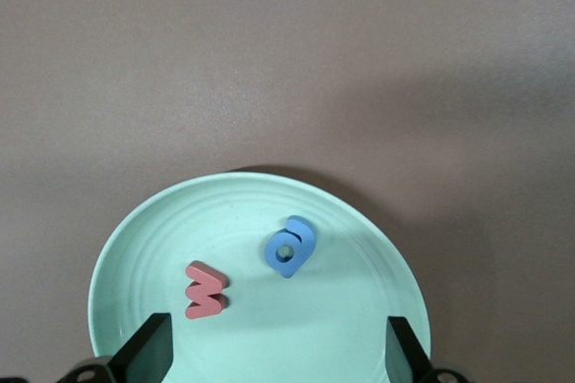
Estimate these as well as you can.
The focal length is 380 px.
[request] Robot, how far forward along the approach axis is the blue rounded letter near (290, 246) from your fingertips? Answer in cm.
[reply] about 5.6 cm
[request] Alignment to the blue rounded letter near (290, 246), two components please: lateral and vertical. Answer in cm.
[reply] right 0.3 cm, then up 2.7 cm
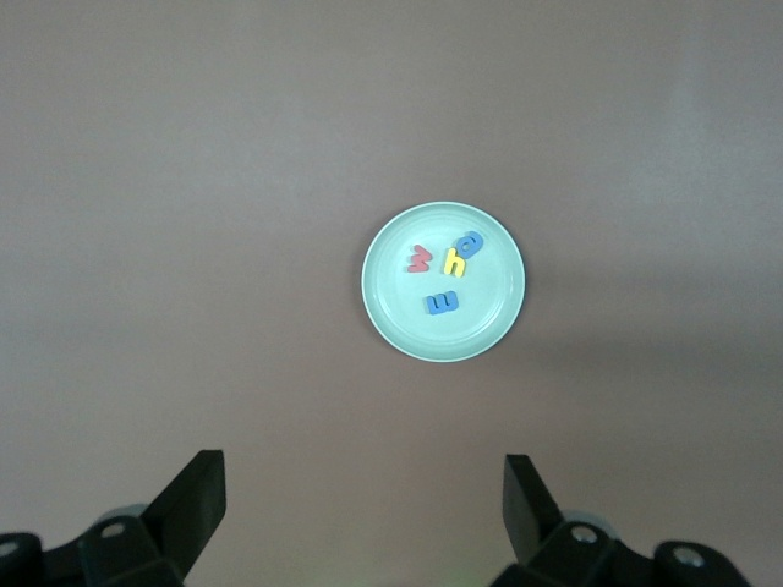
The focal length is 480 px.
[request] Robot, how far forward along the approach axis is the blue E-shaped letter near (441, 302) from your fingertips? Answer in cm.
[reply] about 44.4 cm
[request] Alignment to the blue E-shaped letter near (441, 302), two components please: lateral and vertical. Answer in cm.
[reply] right 6.8 cm, then up 1.8 cm
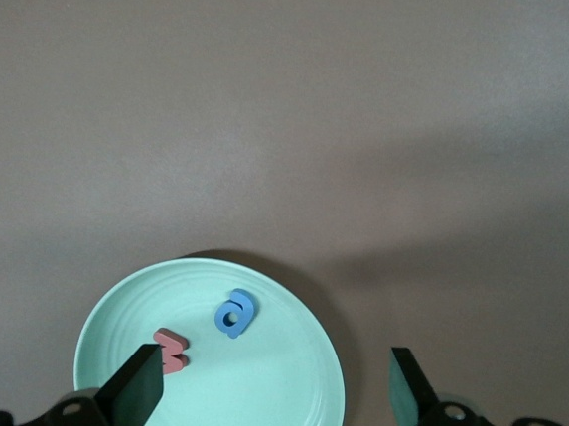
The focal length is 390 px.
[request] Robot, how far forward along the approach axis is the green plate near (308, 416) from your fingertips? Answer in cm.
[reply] about 11.7 cm
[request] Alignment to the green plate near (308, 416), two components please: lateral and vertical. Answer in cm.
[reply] right 1.6 cm, then down 9.6 cm
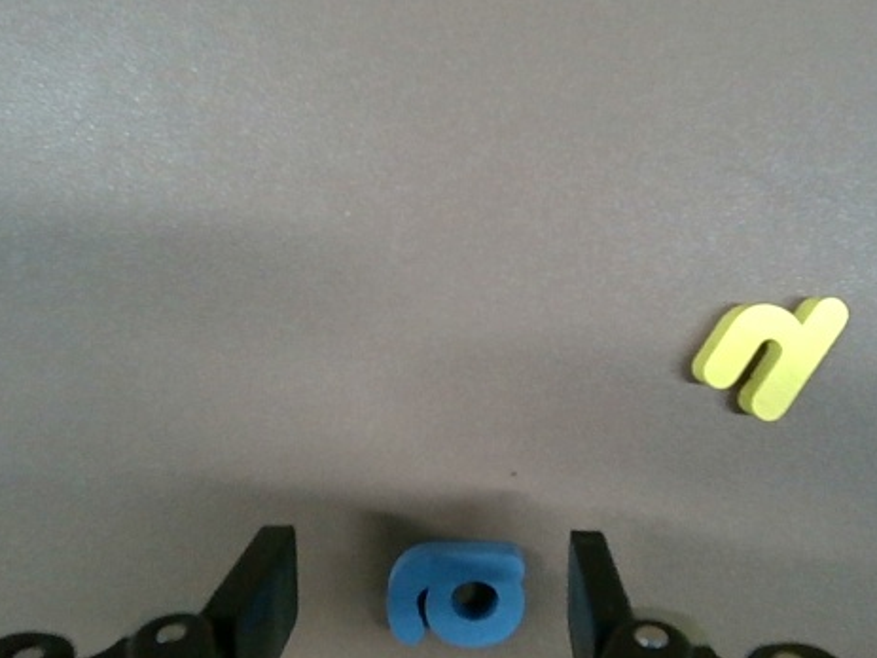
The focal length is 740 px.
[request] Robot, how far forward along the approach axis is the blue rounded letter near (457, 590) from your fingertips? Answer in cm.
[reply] about 1.7 cm
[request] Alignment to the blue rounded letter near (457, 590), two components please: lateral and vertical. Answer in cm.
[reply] right 0.5 cm, then down 1.0 cm
